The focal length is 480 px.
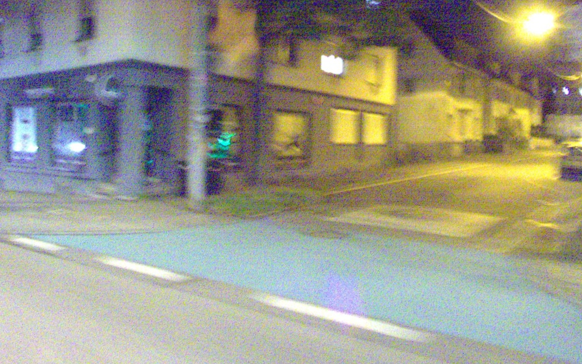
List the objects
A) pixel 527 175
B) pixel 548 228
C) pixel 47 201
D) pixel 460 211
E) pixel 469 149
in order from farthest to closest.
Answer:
pixel 469 149 > pixel 527 175 > pixel 47 201 > pixel 460 211 > pixel 548 228

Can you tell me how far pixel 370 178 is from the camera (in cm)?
2084

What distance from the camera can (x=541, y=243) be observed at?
912 centimetres

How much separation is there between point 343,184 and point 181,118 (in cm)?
709

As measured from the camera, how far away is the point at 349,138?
23.4 metres

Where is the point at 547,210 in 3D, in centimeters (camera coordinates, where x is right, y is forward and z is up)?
(627, 1296, -64)

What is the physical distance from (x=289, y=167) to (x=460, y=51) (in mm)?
29037

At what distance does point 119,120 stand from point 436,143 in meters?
24.1

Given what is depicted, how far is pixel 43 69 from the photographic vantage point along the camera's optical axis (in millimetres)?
15056

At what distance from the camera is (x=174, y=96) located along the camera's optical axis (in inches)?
550

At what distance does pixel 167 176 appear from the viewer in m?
14.3

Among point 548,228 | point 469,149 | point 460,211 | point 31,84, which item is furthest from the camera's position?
point 469,149

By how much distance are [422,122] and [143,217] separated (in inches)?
1297

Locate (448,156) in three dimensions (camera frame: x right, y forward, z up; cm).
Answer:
(1089, 3549, 184)

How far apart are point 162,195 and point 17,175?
663 cm

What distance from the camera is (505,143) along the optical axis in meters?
48.9

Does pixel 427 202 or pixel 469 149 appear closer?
pixel 427 202

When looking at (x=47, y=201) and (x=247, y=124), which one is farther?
(x=247, y=124)

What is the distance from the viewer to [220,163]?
14.4 meters

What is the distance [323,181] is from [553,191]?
7630mm

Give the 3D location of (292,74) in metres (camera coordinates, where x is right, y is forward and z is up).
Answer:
(0.06, 18.92, 4.08)

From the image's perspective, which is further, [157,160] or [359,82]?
[359,82]

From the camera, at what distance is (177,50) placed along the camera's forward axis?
1383cm
